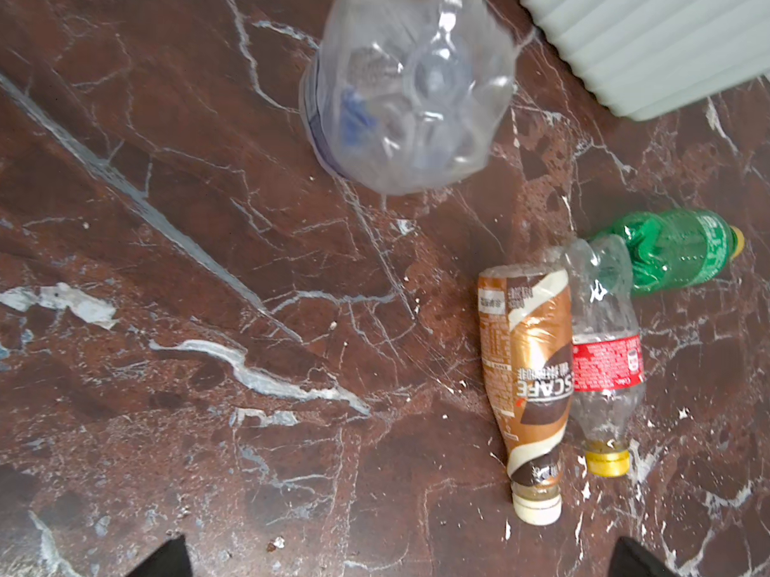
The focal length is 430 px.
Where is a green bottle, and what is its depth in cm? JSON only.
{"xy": [668, 259], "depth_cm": 31.6}
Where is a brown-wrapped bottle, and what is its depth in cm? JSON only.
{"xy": [524, 365], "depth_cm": 26.1}
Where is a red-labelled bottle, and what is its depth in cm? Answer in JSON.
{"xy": [606, 365], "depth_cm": 28.6}
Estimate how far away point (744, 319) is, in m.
0.47
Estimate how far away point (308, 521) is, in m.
0.25
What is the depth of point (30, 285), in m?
0.20
